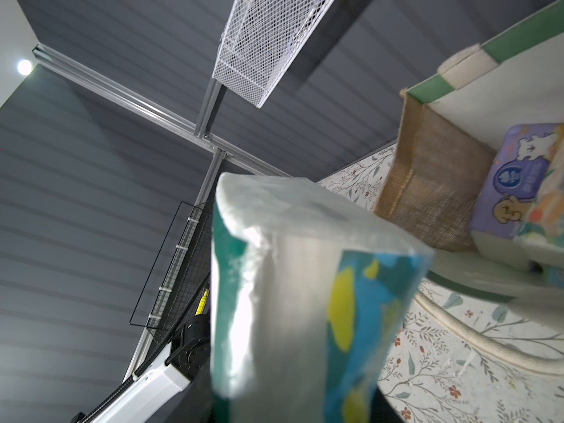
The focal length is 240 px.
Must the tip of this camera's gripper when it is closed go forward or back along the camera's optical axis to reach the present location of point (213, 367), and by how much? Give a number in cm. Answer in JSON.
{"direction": "back", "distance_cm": 3.2}

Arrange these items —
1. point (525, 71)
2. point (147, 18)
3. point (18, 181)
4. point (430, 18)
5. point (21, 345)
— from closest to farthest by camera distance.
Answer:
point (525, 71) < point (430, 18) < point (147, 18) < point (21, 345) < point (18, 181)

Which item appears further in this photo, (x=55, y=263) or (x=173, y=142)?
(x=173, y=142)

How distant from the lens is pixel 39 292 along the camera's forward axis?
0.614m

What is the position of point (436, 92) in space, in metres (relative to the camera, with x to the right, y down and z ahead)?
(0.178, -0.128, 0.267)

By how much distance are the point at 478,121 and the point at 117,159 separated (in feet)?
2.867

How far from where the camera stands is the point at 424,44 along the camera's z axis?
0.409 meters

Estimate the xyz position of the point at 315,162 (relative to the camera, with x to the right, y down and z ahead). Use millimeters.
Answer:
(120, -165, 842)

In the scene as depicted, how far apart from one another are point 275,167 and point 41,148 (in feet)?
2.282

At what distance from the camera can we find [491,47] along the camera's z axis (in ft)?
0.673

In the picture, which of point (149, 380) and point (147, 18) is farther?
point (147, 18)

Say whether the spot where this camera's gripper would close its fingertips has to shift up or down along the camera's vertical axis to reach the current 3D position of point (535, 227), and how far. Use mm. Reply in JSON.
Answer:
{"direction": "up", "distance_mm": 38}

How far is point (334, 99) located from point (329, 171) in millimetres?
325

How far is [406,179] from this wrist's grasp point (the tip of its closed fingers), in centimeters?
25.2

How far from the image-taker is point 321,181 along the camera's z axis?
0.876 metres

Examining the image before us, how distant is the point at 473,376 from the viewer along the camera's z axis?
31.7 centimetres

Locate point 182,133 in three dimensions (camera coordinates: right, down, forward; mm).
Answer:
(-344, -254, 824)

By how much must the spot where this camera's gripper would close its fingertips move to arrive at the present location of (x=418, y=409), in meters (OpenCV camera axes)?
(0.206, 0.231, 0.264)

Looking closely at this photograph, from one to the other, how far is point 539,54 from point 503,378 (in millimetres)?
337

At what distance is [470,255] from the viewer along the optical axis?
0.326 m

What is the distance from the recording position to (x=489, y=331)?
1.049 feet

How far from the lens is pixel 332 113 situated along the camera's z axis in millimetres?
616

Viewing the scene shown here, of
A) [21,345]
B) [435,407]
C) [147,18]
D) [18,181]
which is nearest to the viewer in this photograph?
[435,407]

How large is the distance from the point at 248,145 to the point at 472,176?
0.693 metres

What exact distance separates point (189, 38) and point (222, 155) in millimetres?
386

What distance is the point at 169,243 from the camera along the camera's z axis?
76.2 centimetres

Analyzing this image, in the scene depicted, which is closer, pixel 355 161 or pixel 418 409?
pixel 418 409
